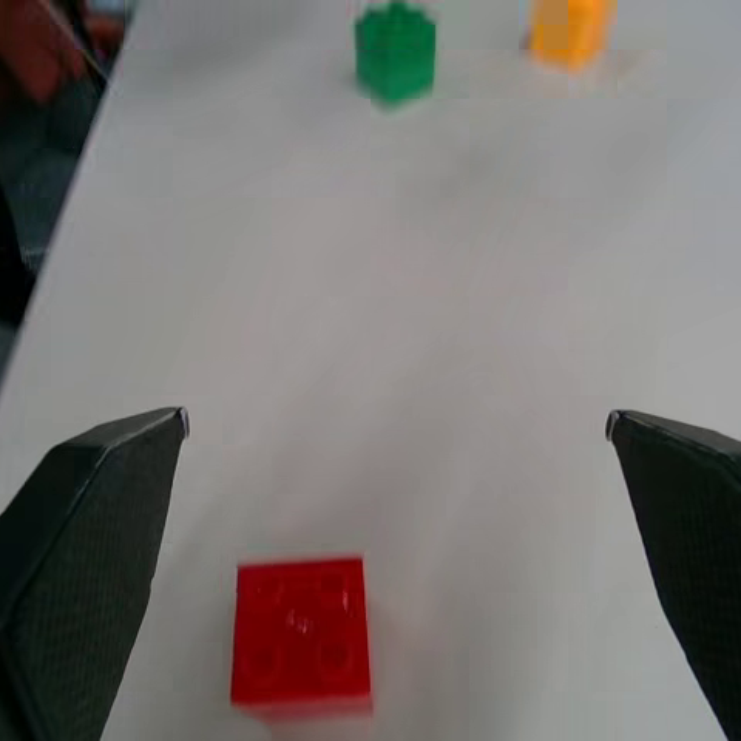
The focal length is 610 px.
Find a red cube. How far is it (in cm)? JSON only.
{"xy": [301, 633], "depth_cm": 13.2}
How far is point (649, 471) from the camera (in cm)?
9.1
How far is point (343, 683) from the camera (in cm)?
12.6
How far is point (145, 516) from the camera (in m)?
0.085
